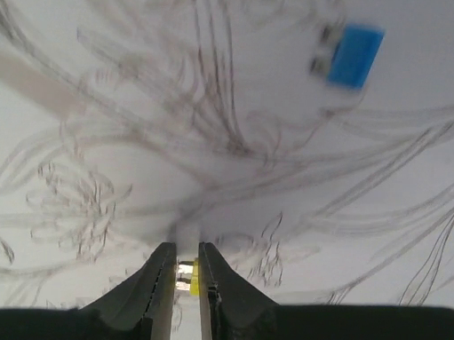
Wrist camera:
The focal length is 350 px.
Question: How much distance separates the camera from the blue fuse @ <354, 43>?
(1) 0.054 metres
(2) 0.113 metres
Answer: (2) 0.113 metres

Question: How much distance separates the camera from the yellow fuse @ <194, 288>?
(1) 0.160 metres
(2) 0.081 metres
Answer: (1) 0.160 metres

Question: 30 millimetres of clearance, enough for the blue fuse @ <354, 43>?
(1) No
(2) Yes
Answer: (2) Yes

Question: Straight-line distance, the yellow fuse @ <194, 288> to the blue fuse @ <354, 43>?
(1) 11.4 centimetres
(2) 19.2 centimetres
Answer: (1) 11.4 centimetres

